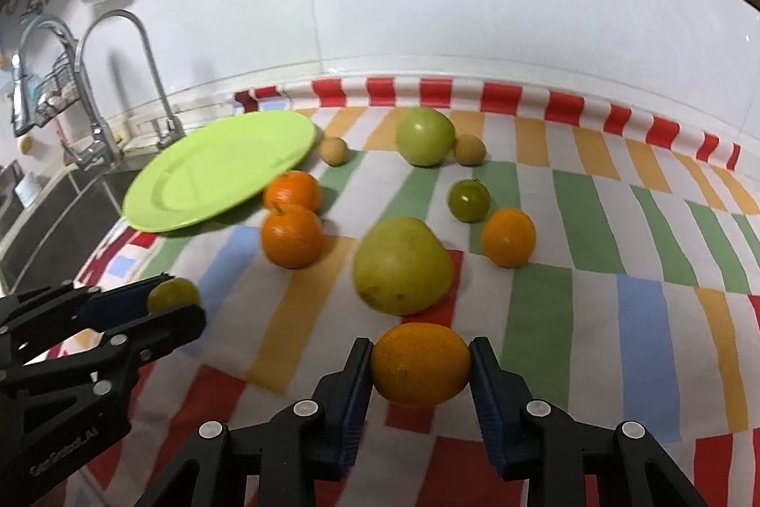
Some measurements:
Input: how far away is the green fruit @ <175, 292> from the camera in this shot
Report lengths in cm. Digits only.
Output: 11.8
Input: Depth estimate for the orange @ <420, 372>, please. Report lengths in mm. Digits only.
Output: 100
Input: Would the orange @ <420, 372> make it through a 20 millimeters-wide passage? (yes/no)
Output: No.
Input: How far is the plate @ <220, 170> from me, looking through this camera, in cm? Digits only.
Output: 27.7
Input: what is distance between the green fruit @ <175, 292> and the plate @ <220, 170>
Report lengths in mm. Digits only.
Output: 211
